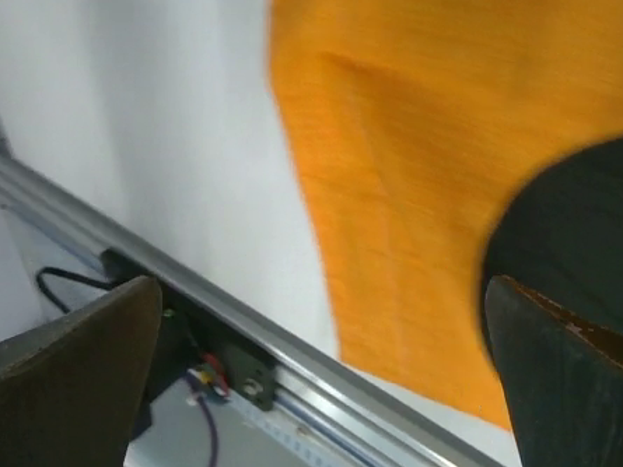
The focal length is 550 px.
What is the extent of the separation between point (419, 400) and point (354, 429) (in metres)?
0.084

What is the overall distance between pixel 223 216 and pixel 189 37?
11.5 cm

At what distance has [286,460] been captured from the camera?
1.684 ft

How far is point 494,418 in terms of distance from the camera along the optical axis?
288 mm

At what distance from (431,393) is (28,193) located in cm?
43.6

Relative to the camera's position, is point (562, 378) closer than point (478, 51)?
Yes

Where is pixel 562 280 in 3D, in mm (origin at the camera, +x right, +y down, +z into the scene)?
(100, 19, 214)

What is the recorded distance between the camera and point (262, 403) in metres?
0.455

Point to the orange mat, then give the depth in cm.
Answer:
[448, 78], 19.6 cm

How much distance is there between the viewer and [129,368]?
12.7cm

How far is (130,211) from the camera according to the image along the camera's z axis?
1.397 ft

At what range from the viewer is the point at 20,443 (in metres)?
0.084

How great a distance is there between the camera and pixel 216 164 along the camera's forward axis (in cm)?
32.0

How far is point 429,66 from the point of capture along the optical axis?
0.198 metres

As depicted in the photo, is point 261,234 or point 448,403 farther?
point 261,234

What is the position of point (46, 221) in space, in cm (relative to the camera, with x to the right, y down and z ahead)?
(-26.1, -1.2, 55.1)

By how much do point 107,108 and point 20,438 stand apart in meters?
0.314
